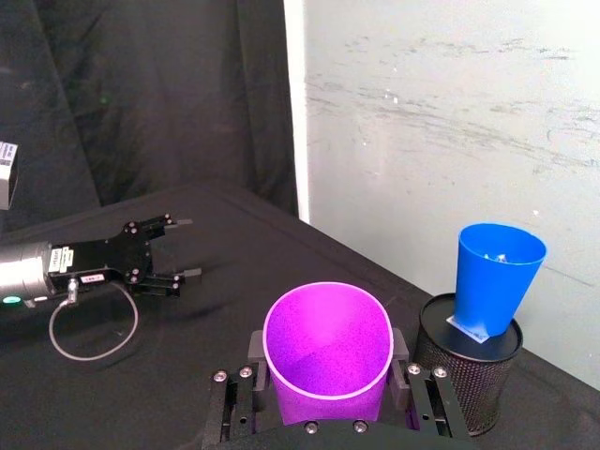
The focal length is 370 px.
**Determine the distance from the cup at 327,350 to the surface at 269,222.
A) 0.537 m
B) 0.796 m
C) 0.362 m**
A

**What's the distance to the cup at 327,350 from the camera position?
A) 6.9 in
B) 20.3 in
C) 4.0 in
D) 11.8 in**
A

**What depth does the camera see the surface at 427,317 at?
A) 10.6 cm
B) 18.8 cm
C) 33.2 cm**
C

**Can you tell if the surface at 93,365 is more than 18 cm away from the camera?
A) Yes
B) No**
A

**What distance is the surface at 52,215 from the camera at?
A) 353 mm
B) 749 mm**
B

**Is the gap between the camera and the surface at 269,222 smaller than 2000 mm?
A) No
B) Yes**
B

